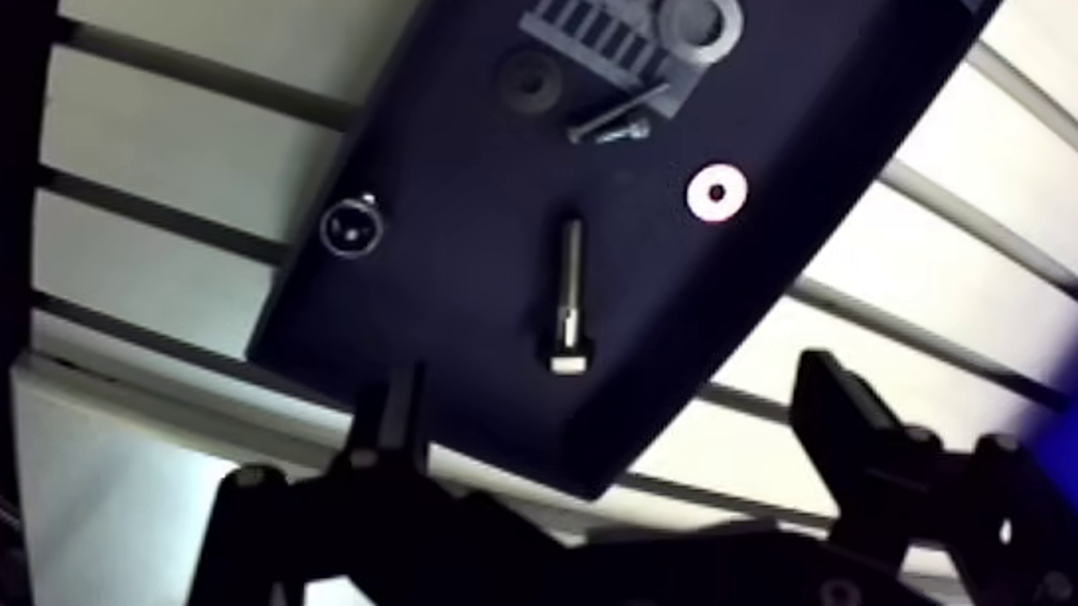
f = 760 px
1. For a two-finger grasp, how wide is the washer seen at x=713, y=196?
roughly 2 centimetres
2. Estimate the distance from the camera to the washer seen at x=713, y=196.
roughly 22 centimetres
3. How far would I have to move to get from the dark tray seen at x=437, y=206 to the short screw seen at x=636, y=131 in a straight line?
roughly 6 centimetres
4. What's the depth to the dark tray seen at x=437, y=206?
roughly 22 centimetres
